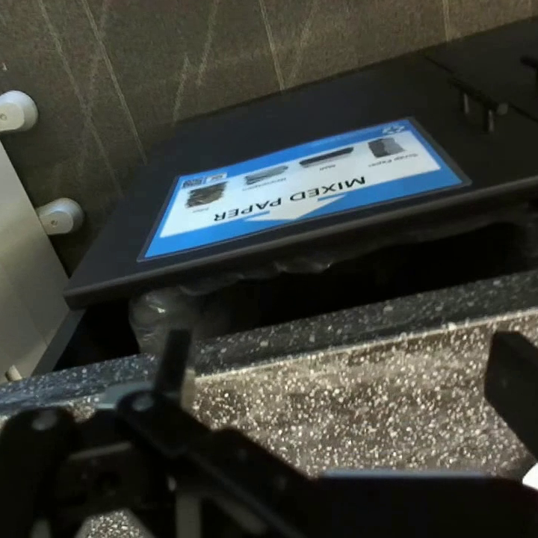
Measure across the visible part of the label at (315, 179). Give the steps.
True size ≈ 28.2 cm
Endpoints: (161, 216), (437, 151)
Size in pixels = √((437 - 161)² + (216 - 151)²) = 284 px
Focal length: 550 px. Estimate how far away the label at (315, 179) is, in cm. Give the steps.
Distance = focal length · true size / size in pixels = 550 · 28.2 / 284 = 54.6 cm
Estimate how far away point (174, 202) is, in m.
0.609
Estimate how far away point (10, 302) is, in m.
0.991
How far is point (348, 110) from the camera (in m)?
0.733
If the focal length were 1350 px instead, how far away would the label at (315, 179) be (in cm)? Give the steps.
Distance = focal length · true size / size in pixels = 1350 · 28.2 / 284 = 134.0 cm
